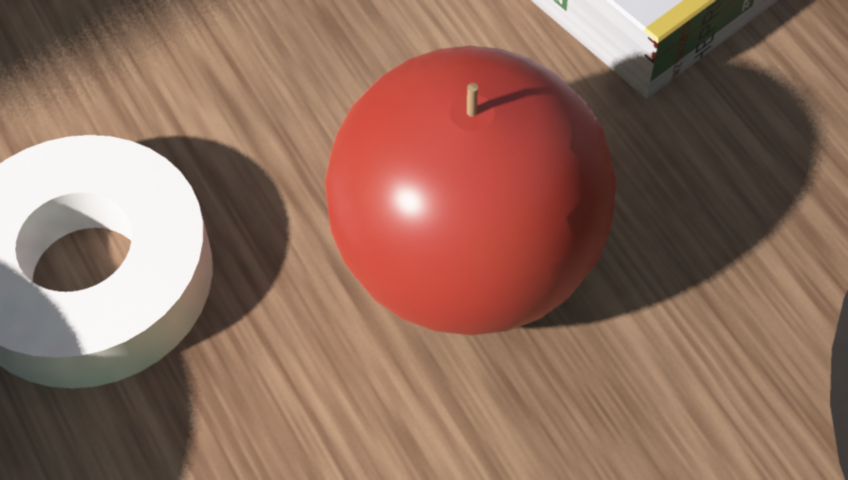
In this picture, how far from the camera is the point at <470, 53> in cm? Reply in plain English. Looks like 36.8 cm.
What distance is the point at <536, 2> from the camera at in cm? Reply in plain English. The camera is 45.8 cm from the point at <536, 2>.
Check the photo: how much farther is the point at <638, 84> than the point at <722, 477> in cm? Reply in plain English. Around 6.1 cm, I think.
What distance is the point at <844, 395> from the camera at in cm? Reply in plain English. Its depth is about 37.1 cm.
